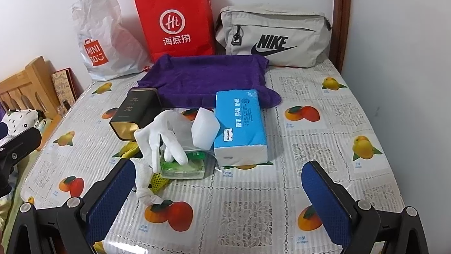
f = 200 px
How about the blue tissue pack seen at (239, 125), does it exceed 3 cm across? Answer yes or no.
Yes

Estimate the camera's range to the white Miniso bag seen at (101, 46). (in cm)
54.4 cm

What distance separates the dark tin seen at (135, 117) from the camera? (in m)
0.384 m

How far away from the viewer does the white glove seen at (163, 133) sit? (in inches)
12.5 in

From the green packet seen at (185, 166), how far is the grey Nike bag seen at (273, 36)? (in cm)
44.4 cm

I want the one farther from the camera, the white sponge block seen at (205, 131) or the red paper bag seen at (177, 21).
The red paper bag

